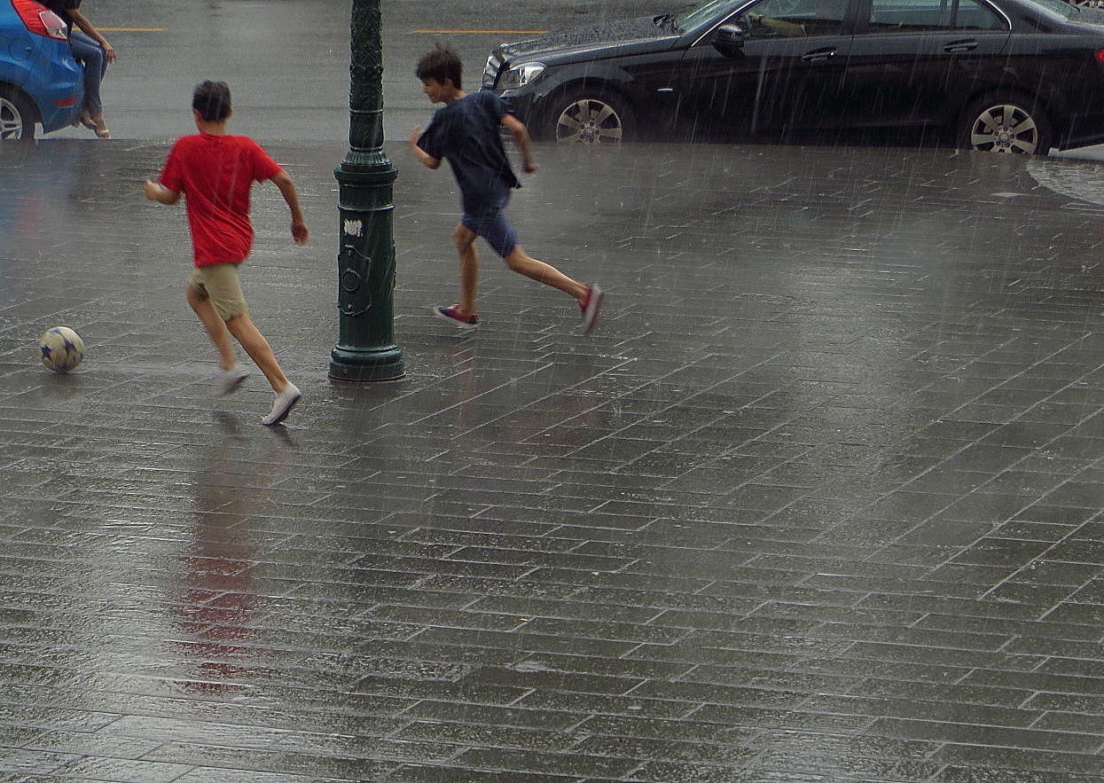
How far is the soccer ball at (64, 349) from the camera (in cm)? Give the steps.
Edge pixels: (61, 326), (61, 372)
True size ≈ 23.4 cm
Apparent size = 372 - 326 = 46 px
Focal length ≈ 2830 px
Depth = focal length · true size / apparent size = 2830 · 23.4 / 46 = 1439.6 cm
